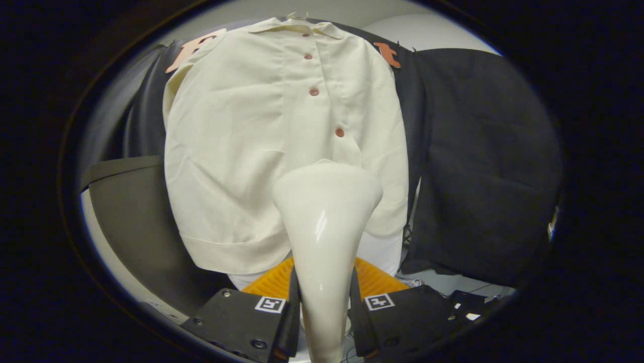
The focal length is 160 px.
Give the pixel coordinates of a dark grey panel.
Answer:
[131,216]

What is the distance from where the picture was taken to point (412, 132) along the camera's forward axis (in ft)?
2.369

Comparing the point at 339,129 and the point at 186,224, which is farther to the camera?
the point at 339,129

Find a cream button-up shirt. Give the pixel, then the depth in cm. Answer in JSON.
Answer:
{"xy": [251, 141], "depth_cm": 19.2}

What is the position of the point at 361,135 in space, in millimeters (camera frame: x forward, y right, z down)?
(256, 60, -99)

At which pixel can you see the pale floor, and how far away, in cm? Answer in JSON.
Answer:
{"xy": [443, 282], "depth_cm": 79.1}

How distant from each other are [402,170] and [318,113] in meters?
0.194

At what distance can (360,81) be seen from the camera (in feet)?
0.766

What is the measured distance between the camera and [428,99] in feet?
2.261

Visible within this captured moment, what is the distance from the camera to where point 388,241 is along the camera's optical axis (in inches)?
12.18

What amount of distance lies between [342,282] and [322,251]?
0.031m

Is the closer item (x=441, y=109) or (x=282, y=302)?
(x=282, y=302)

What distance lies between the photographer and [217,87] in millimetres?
158

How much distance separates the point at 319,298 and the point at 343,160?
0.207 metres

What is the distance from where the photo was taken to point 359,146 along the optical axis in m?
0.257

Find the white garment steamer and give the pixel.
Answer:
[324,216]

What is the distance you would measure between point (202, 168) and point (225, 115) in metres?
0.087

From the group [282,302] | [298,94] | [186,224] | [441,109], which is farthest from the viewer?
[441,109]

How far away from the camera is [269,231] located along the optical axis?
0.209 metres

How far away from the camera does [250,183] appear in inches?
7.81

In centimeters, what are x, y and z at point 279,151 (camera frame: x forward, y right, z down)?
(20.8, -6.0, -5.6)
